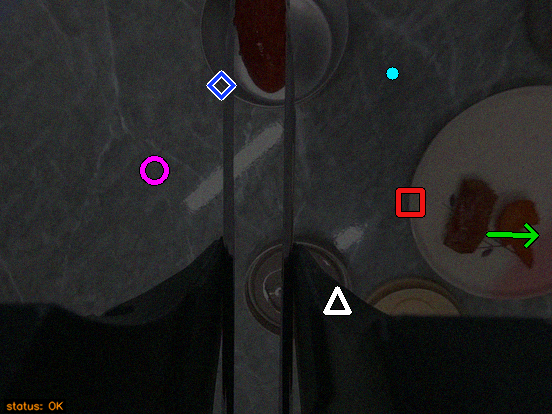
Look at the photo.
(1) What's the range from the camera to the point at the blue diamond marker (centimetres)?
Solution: 33.3 centimeters
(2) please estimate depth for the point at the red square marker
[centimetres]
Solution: 33.1 centimeters
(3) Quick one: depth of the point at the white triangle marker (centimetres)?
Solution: 8.4 centimeters
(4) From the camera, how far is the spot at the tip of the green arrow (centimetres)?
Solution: 33.5 centimeters
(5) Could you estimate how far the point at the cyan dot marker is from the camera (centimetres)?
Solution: 31.7 centimeters
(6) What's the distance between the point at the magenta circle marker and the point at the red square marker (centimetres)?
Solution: 26.7 centimeters
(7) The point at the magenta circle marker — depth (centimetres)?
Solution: 36.1 centimeters
